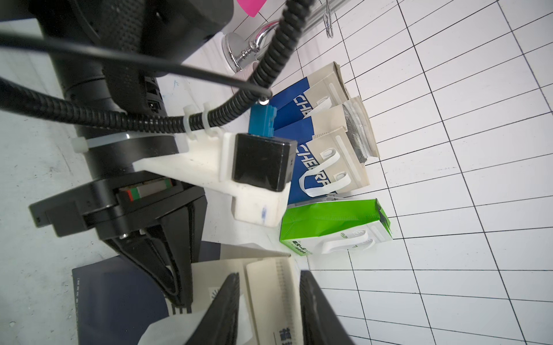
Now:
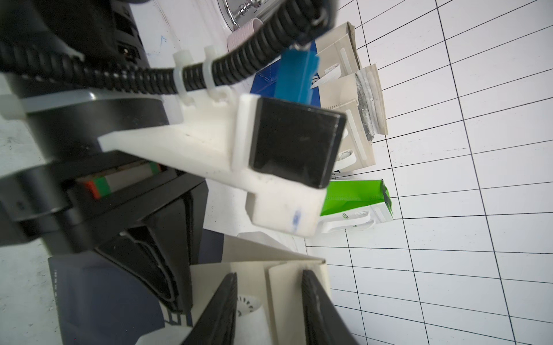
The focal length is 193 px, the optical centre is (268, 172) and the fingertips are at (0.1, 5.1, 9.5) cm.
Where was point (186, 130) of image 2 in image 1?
[190, 156]
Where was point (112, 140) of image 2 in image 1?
[141, 164]
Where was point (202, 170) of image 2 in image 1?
[200, 182]
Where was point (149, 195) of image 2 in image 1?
[164, 201]
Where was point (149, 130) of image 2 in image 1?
[165, 157]
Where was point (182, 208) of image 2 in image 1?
[186, 213]
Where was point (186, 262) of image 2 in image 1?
[188, 259]
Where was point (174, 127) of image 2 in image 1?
[182, 155]
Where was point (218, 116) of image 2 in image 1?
[212, 146]
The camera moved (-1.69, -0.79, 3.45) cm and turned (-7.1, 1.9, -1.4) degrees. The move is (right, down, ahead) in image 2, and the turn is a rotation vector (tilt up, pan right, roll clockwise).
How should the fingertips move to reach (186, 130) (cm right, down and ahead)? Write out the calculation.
In image 1: (190, 156)
Lens distortion: small
Corrected for the turn = (190, 156) rotated by (7.1, -1.9, 1.4) degrees = (182, 129)
Parallax in x = 182 - 186 = -4 px, too small to triangulate
Depth by eye ~ 8.0 cm
Right of the camera = (x - centre x) * depth / focal length = (186 - 268) * 8.0 / 193 = -3.4 cm
Down from the camera = (y - centre y) * depth / focal length = (130 - 172) * 8.0 / 193 = -1.7 cm
Offset = (right, down, depth) - fingertips = (-3.4, -1.7, 8.0) - (0.1, 5.1, 9.5) = (-3.5, -6.8, -1.5) cm
Between the fingers? no
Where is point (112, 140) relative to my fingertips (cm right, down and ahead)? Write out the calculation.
In image 1: (141, 164)
Lens distortion: small
Corrected for the turn = (141, 164) rotated by (7.1, -1.9, 1.4) degrees = (130, 136)
Parallax in x = 130 - 112 = 18 px
Pixels from centre = 130 - 268 = -138 px
Depth = (focal length * move right - pixels from centre * move ahead) / parallax = (193 * (-1.69) - (-138) * 3.45) / 18 = (-326.17 - (-476.1)) / 18 = 149.93 / 18 = 8.3 cm
Right of the camera = (x - centre x) * depth / focal length = (112 - 268) * 8.3 / 193 = -6.7 cm
Down from the camera = (y - centre y) * depth / focal length = (140 - 172) * 8.3 / 193 = -1.4 cm
Offset = (right, down, depth) - fingertips = (-6.7, -1.4, 8.3) - (0.1, 5.1, 9.5) = (-6.8, -6.5, -1.2) cm
Between the fingers? no
